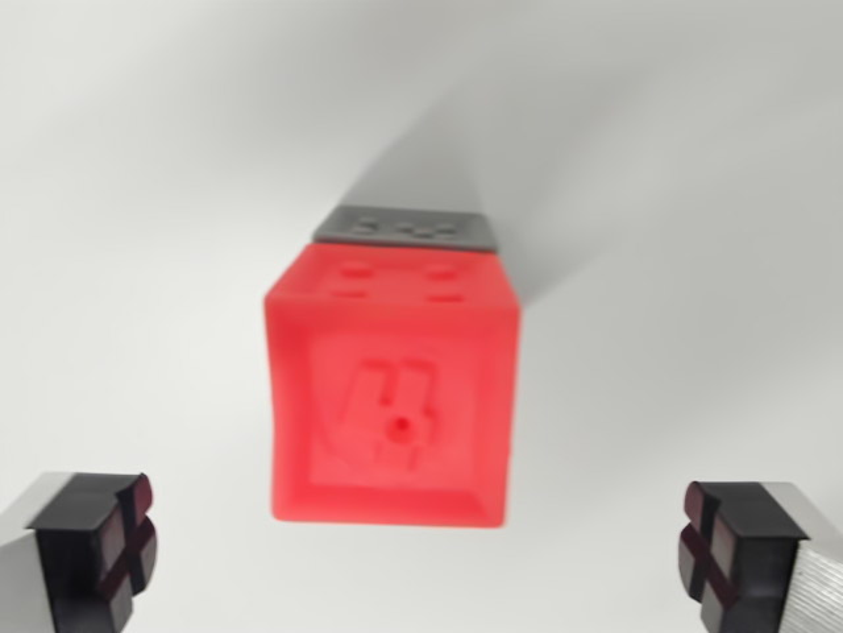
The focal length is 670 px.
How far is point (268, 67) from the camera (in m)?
0.223
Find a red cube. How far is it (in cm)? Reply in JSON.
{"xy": [393, 339], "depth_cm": 14.4}
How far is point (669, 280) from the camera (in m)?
0.245
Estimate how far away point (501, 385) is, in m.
0.144
